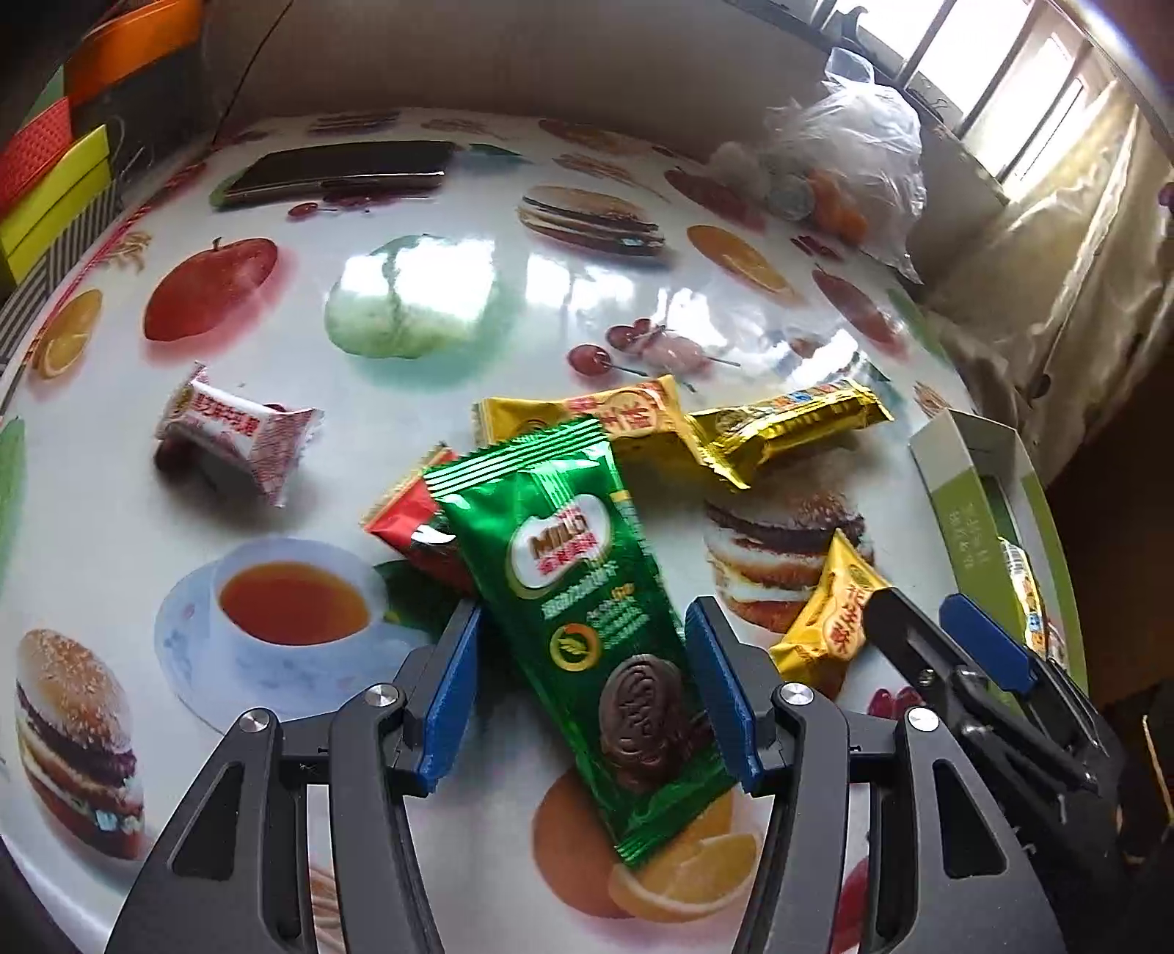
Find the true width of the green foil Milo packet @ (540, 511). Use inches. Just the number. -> 1.6
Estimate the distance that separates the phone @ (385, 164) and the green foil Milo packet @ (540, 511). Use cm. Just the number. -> 26.8
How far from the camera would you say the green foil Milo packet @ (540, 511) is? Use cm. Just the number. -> 11.1
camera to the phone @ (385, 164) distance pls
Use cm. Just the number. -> 21.4
